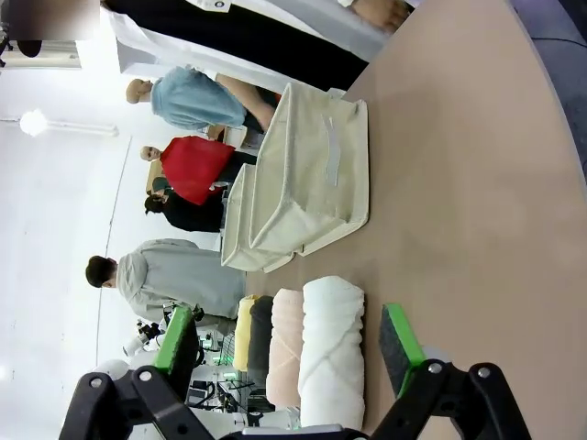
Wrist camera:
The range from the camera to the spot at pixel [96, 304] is 383 cm.
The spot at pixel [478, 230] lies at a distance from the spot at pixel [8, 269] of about 523 cm.
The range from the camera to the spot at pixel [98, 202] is 419 cm.
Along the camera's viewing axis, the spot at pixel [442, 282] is 31 cm out.
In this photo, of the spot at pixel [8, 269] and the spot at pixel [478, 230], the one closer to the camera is the spot at pixel [478, 230].
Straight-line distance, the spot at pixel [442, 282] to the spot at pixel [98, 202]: 489 cm.
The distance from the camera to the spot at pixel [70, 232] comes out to 392 cm.
